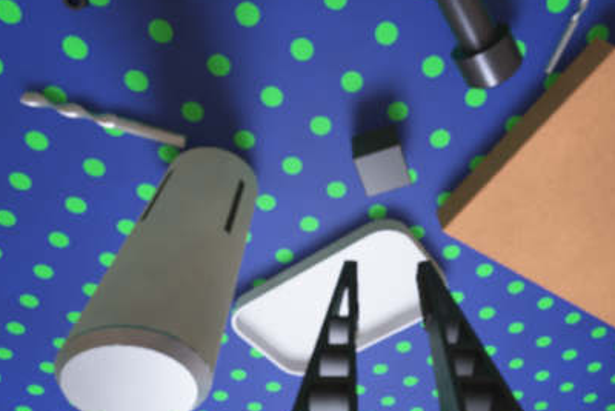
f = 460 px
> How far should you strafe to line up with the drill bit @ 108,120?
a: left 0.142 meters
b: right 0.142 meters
a
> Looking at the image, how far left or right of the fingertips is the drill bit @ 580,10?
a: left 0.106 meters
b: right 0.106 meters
b
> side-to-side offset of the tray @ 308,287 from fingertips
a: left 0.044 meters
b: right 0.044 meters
a
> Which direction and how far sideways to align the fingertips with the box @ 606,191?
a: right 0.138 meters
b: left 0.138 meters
a
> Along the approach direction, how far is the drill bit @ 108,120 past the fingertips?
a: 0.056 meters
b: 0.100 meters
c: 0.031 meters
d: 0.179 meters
b
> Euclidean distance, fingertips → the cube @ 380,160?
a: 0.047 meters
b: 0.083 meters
b
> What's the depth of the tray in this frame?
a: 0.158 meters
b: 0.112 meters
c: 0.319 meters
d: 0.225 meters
c
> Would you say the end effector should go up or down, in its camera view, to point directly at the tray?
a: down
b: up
a
